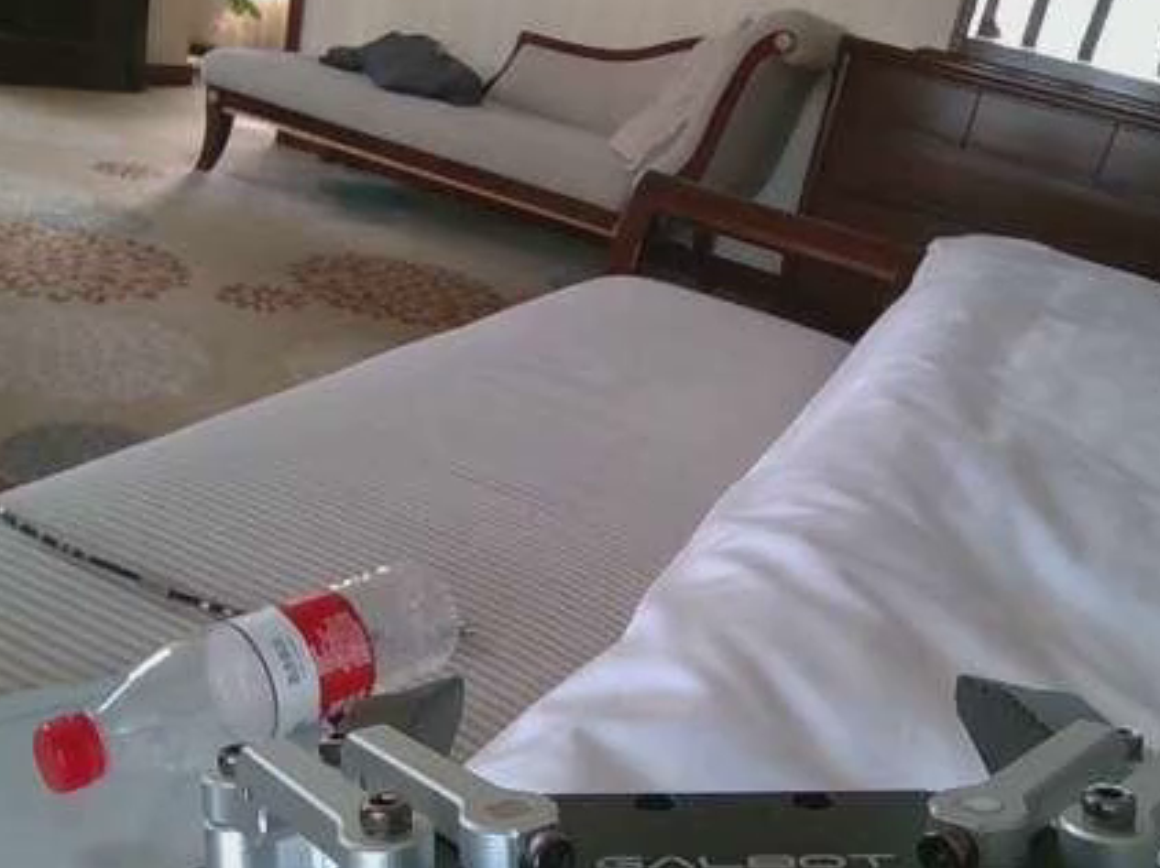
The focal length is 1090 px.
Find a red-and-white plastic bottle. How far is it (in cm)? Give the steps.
Pixel: (268, 671)
Endpoints: (37, 768), (451, 597)
Size in pixels = sqrt((451 - 37)**2 + (768 - 597)**2) = 448 px
Real size ~ 22.1 cm
Distance from the camera = focal length * real size / size in pixels = 1090 * 22.1 / 448 = 53.8 cm
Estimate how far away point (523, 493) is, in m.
0.891
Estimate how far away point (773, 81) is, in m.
2.903
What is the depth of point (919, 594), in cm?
47.4
